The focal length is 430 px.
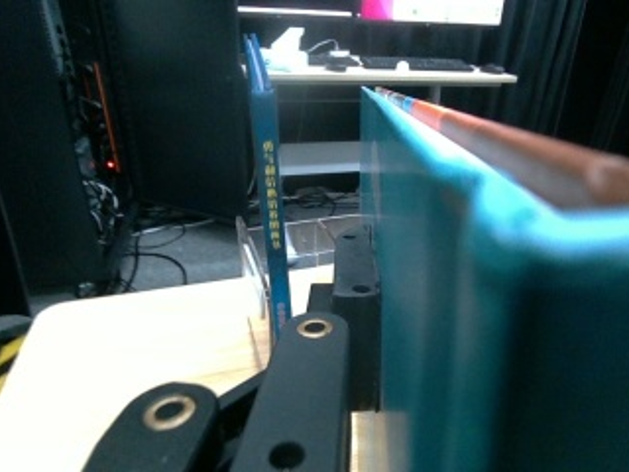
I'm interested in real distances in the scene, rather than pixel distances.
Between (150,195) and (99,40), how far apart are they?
2.153ft

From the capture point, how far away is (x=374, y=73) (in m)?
1.487

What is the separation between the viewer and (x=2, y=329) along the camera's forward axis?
1393 mm

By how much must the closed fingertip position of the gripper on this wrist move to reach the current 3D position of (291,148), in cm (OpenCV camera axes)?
(-11.7, -40.2, 183.0)

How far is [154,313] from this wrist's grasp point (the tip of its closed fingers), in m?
0.448

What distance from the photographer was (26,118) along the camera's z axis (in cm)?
127.4

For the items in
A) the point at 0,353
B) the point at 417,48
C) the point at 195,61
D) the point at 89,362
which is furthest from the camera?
the point at 417,48

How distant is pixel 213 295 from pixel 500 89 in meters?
2.286

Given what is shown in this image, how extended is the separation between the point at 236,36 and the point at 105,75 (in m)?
0.627

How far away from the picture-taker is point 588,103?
134.5 cm

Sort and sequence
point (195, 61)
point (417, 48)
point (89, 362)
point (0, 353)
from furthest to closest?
point (417, 48), point (195, 61), point (0, 353), point (89, 362)

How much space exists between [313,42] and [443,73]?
621mm

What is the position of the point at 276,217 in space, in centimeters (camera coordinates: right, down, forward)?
(-1.5, -0.8, 18.0)

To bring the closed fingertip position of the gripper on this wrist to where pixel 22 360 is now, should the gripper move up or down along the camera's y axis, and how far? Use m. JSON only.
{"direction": "down", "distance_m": 0.116}

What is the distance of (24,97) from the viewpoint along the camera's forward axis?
124.7 cm

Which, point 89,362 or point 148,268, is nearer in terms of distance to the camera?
point 89,362

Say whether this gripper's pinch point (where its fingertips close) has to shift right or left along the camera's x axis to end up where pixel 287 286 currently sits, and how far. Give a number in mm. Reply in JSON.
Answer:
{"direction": "left", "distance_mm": 31}

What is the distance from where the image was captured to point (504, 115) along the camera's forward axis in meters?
2.379

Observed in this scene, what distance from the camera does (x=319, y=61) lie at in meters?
1.574

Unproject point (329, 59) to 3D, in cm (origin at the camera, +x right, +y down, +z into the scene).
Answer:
(5.9, -66.3, 160.8)

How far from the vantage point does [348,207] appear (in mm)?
2240

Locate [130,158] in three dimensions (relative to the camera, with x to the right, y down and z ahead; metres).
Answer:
(-0.794, -0.338, 1.927)

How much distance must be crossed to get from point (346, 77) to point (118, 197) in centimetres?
109.2

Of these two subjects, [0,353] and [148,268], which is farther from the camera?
[148,268]

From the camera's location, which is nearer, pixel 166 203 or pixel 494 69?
pixel 494 69

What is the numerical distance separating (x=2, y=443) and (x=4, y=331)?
1.243 meters

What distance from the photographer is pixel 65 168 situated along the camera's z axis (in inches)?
53.90
